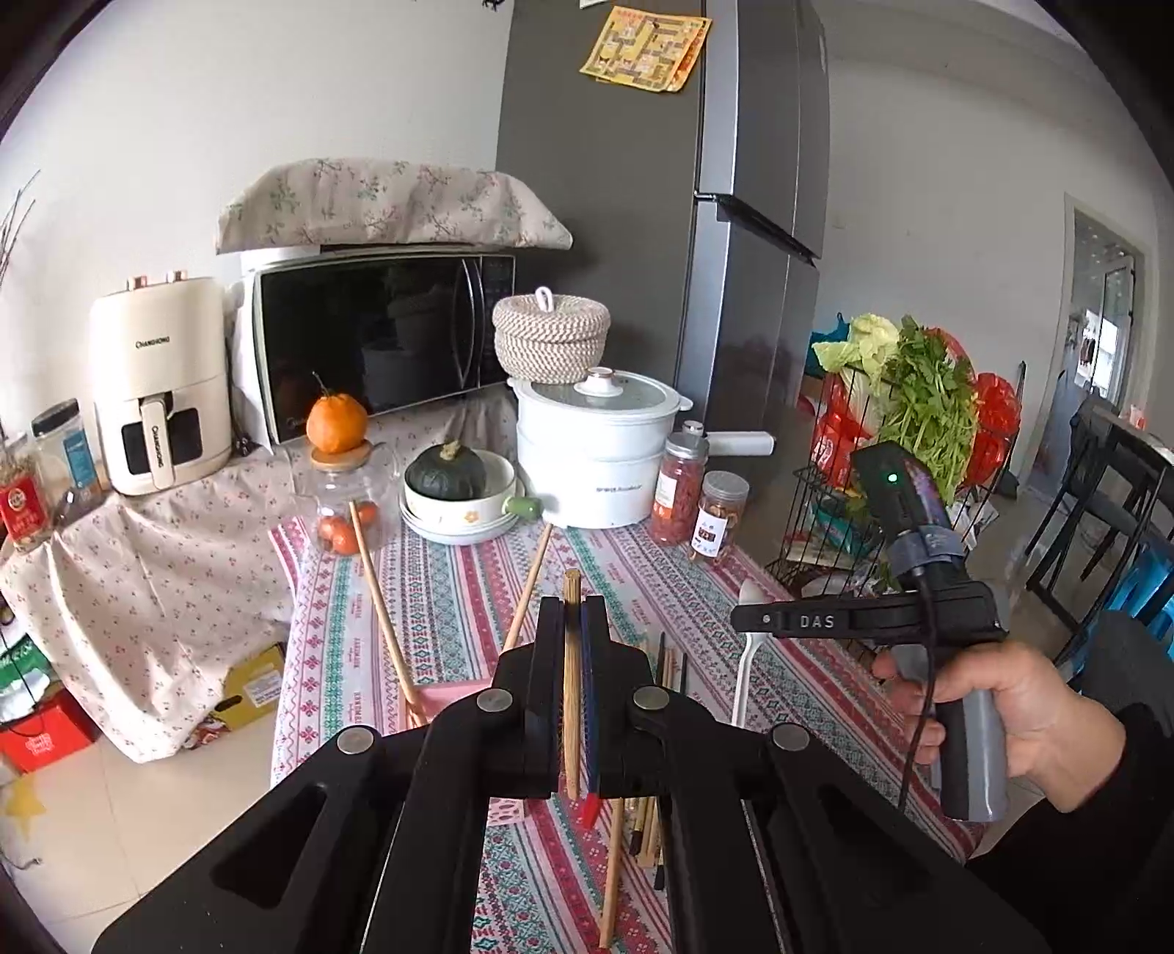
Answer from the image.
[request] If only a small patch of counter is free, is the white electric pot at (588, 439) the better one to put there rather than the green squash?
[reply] No
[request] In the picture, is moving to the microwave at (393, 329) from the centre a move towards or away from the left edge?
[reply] Towards
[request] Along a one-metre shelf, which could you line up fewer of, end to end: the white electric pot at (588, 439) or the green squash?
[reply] The white electric pot
